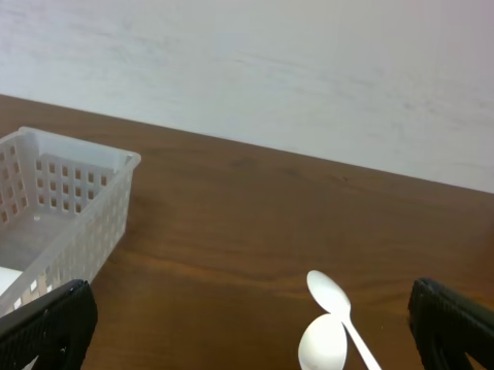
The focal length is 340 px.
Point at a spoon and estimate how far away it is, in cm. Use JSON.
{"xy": [323, 345], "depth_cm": 27.7}
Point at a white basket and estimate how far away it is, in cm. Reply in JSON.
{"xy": [23, 205], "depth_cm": 35.3}
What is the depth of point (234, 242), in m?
0.379
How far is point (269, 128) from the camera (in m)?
0.612
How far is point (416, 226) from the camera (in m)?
0.495
